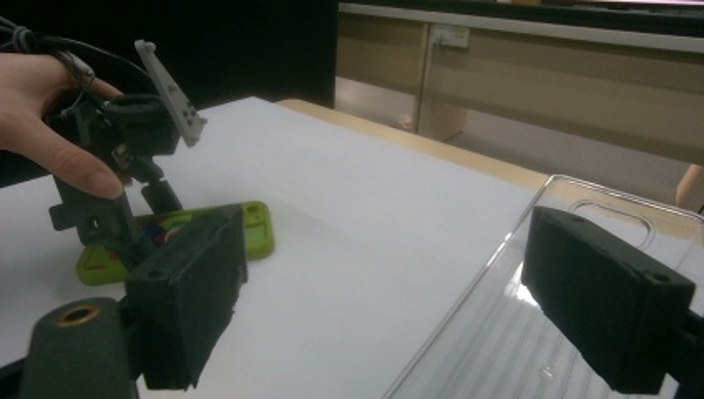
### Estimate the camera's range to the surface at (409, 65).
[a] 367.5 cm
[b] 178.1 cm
b

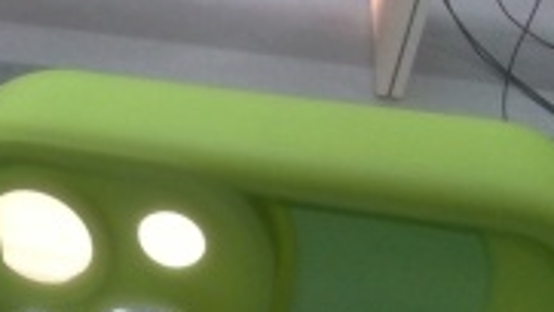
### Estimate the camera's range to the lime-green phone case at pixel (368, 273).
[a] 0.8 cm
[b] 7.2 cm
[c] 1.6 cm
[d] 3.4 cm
b

